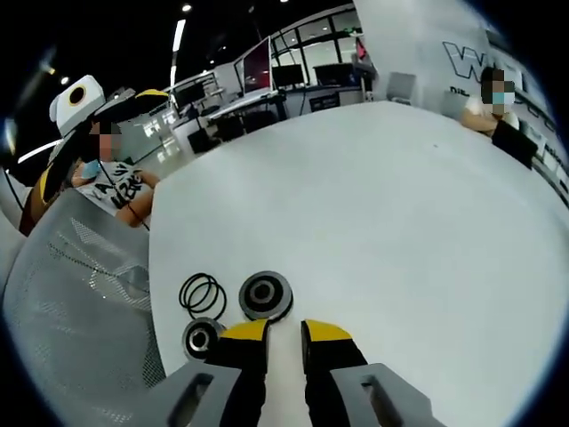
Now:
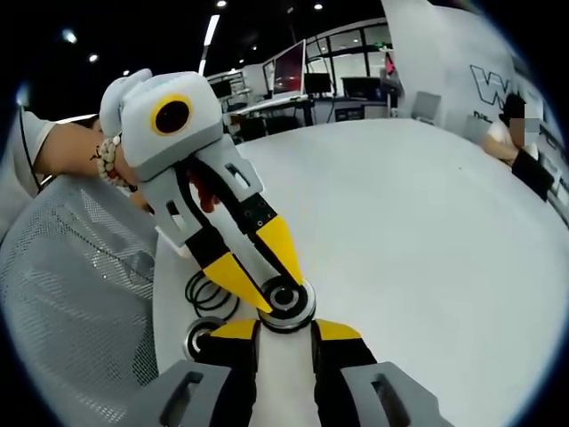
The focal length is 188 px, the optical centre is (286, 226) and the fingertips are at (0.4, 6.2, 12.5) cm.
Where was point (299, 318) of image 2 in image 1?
[278, 310]
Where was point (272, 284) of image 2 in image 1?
[252, 281]
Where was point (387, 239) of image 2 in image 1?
[361, 226]
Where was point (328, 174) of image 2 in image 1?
[303, 168]
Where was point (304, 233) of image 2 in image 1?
[282, 227]
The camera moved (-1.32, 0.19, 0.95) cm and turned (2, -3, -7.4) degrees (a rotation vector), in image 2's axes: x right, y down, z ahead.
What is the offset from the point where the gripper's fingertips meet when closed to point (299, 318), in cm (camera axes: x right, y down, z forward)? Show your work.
Same point in image 1: (278, 310)
Lens distortion: too large to triangulate
Depth by eye ≈ 11.3 cm
Right of the camera ≈ 0.9 cm
Down from the camera ≈ 6.0 cm
Offset = (right, down, depth) − fingertips = (0.9, 6.0, 11.3) − (0.4, 6.2, 12.5) = (0.5, -0.2, -1.2) cm
Between the fingers? yes
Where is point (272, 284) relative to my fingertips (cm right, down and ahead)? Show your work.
Same point in image 1: (252, 281)
Lens distortion: too large to triangulate
Depth by eye ≈ 13.3 cm
Right of the camera = (x − centre x) × depth / focal length = (272 − 286) × 13.3 / 188 = -1.0 cm
Down from the camera = (y − centre y) × depth / focal length = (284 − 226) × 13.3 / 188 = 4.1 cm
Offset = (right, down, depth) − fingertips = (-1.0, 4.1, 13.3) − (0.4, 6.2, 12.5) = (-1.4, -2.1, 0.8) cm
Between the fingers? no
